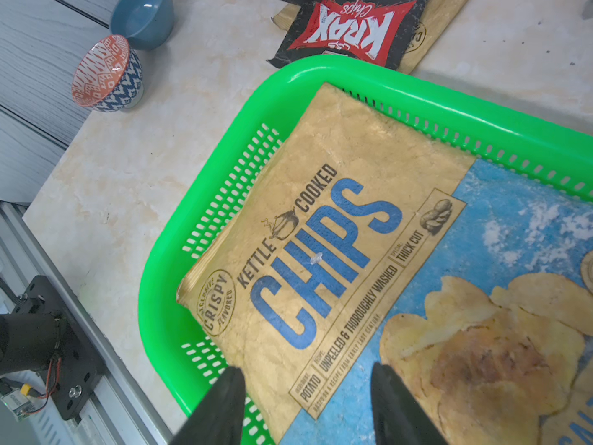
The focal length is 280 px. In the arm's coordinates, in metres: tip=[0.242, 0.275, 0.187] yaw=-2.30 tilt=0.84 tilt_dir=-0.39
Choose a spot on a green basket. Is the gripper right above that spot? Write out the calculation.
Green basket: pixel (155, 290)
Going straight down, the gripper lands at: (355, 346)
Gap right in the picture ≈ -0.161 m
Gap up in the picture ≈ 0.032 m
Picture right, in the arm's axes = (cos(yaw), sin(yaw)) = (cos(-2.30), sin(-2.30)) = (-0.666, -0.746)
Picture up, in the arm's axes = (-sin(yaw), cos(yaw)) = (0.746, -0.666)
Move = gap right × picture right + gap up × picture up = -0.161 × (-0.666, -0.746) + 0.032 × (0.746, -0.666) = (0.131, 0.099) m
New position = tip + move = (0.242, 0.275) + (0.131, 0.099) = (0.373, 0.374) m
Length of the move = √(0.131² + 0.099²) = 0.164 m
Lined up (within 0.02 m)? 0.164 ≥ 0.02, so no
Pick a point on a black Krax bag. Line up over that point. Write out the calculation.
Black Krax bag: pixel (350, 16)
Going straight down, the gripper lands at: (355, 346)
Gap right in the picture ≈ -0.004 m
Gap up in the picture ≈ 0.315 m
Picture right, in the arm's axes = (cos(yaw), sin(yaw)) = (cos(-2.30), sin(-2.30)) = (-0.666, -0.746)
Picture up, in the arm's axes = (-sin(yaw), cos(yaw)) = (0.746, -0.666)
Move = gap right × picture right + gap up × picture up = -0.004 × (-0.666, -0.746) + 0.315 × (0.746, -0.666) = (0.238, -0.207) m
New position = tip + move = (0.242, 0.275) + (0.238, -0.207) = (0.480, 0.068) m
Length of the move = √(0.238² + (-0.207)²) = 0.315 m
Lined up already (within 0.02 m)? 0.315 ≥ 0.02, so no
